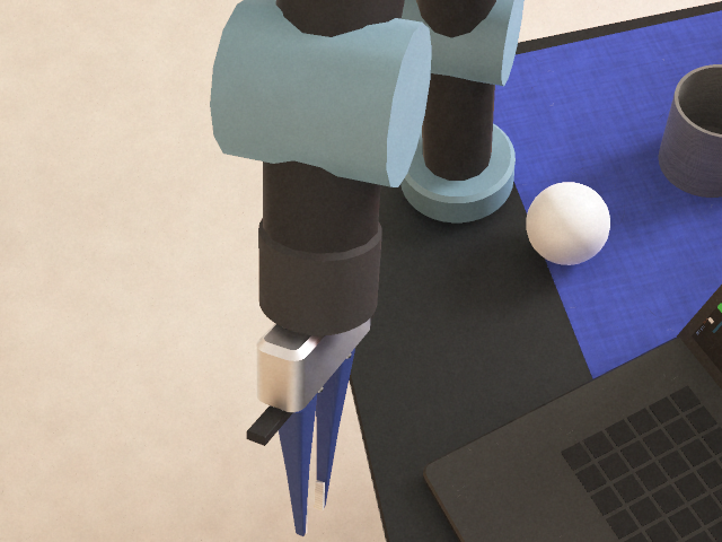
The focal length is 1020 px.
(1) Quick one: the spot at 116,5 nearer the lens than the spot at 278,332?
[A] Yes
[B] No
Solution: [B]
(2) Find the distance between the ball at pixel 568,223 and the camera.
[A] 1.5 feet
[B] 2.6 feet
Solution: [B]
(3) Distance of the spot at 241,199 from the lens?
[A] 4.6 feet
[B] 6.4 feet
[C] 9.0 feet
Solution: [B]
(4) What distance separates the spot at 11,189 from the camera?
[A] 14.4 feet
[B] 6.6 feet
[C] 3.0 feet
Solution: [B]
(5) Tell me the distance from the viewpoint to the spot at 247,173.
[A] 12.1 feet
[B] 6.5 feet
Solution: [B]
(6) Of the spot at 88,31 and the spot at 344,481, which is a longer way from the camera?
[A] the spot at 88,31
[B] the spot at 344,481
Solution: [A]
